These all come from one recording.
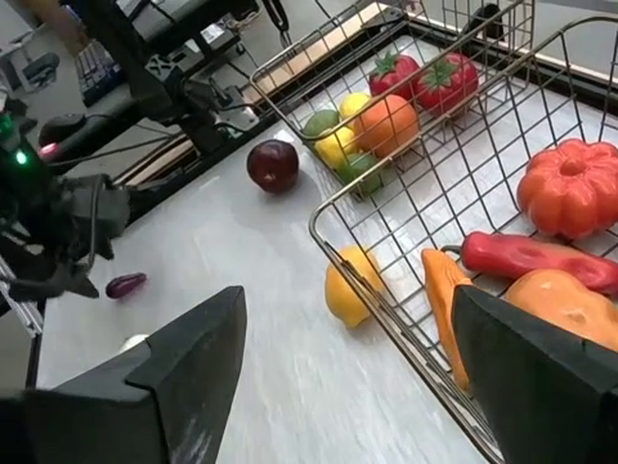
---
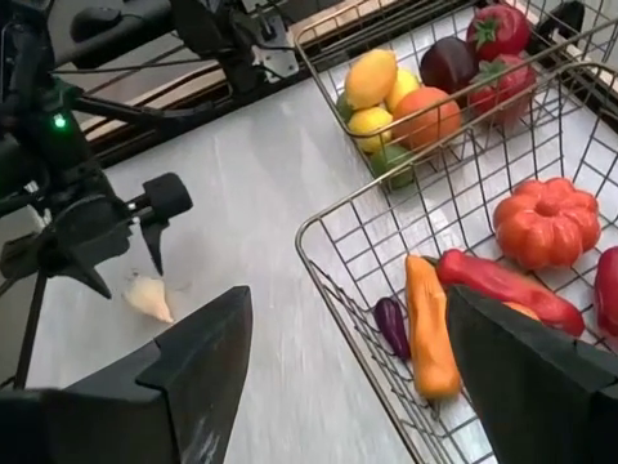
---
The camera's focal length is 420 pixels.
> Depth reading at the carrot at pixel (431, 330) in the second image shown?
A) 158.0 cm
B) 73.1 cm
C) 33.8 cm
C)
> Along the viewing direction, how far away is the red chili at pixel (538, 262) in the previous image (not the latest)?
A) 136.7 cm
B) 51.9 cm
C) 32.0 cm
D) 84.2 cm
C)
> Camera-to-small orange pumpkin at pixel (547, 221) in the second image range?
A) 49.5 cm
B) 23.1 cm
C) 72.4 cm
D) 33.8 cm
D)
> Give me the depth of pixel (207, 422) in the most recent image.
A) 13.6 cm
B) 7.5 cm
B)
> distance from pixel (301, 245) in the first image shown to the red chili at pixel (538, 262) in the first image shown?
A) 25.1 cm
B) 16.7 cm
A)
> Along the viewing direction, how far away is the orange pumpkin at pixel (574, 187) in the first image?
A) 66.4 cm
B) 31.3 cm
B)
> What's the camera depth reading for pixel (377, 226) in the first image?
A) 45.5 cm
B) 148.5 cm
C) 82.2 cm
A)
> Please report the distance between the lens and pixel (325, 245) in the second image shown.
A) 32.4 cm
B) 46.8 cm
B)
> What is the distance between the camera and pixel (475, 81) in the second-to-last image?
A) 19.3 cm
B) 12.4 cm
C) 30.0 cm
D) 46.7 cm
D)
